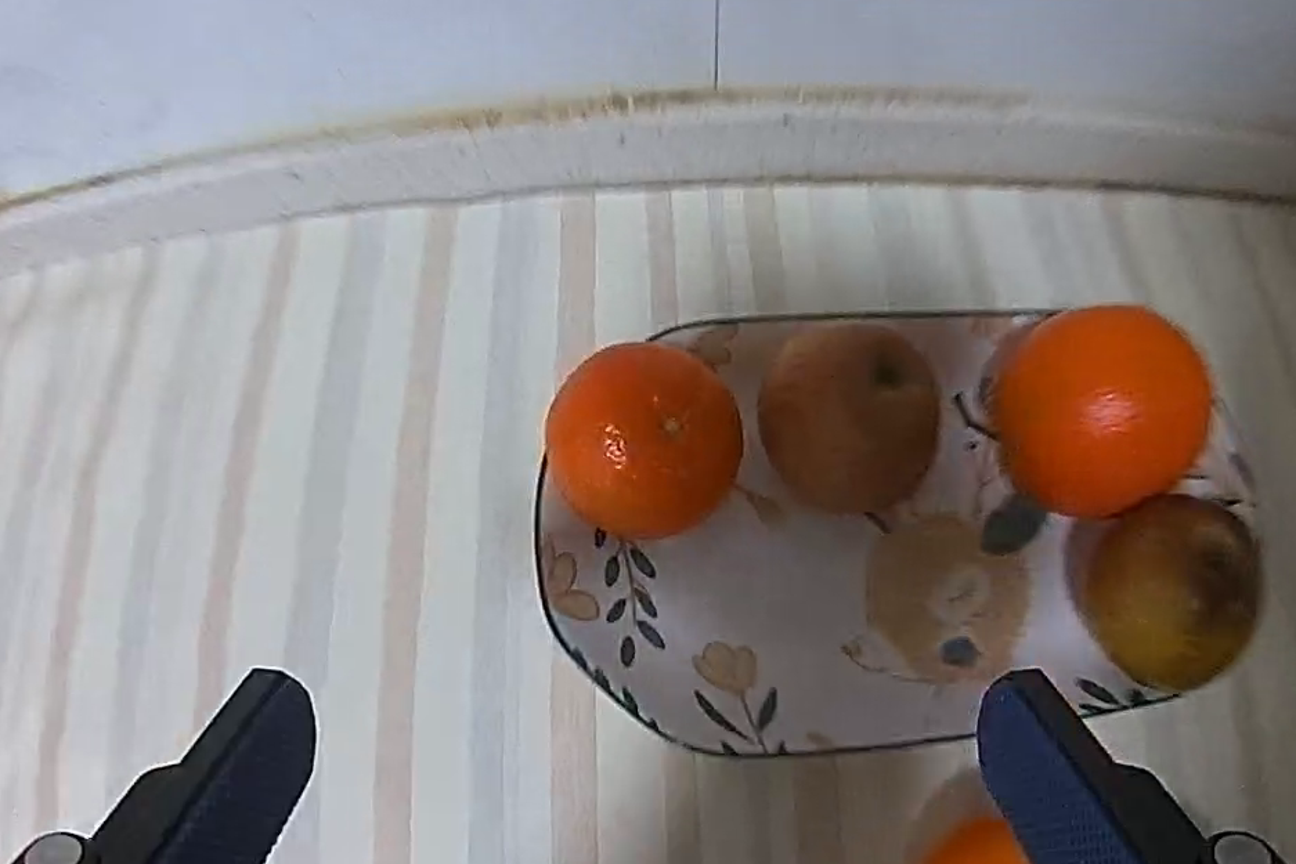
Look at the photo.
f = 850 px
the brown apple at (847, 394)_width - 57mm
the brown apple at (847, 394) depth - 252mm
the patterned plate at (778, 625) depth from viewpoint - 281mm
